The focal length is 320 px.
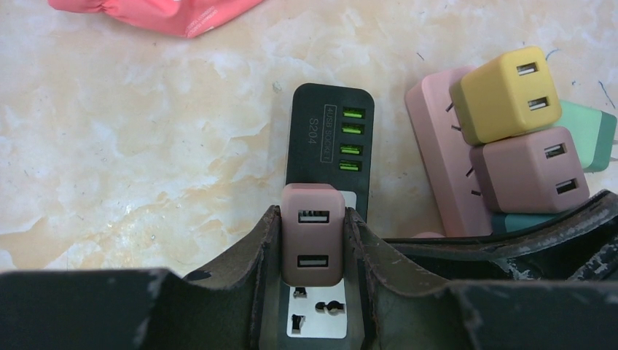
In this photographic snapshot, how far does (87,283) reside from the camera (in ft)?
0.109

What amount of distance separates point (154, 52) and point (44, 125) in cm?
7.9

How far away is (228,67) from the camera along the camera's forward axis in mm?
203

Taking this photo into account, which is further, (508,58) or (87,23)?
(87,23)

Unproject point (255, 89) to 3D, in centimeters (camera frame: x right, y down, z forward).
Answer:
(-3.8, -5.6, 20.5)

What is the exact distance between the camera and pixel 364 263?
83 millimetres

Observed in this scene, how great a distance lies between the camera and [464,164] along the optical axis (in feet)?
0.617

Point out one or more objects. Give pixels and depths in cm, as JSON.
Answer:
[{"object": "pink power strip", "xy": [437, 160], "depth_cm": 19.4}, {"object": "black power strip", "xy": [329, 138], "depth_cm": 17.7}, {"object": "pink USB charger plug", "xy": [312, 241], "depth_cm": 12.1}]

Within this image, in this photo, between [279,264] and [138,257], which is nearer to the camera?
[279,264]

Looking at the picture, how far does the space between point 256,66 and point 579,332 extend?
0.673 ft

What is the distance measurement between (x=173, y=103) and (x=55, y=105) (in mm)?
70

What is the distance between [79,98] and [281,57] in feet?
0.420

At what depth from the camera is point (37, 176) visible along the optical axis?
7.41 inches

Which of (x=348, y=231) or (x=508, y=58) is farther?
(x=508, y=58)

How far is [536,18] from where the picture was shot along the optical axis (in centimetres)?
22.9

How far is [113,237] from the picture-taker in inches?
7.54

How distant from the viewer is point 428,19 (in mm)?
219

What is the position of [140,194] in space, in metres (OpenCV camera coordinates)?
(-0.108, 0.012, 0.194)
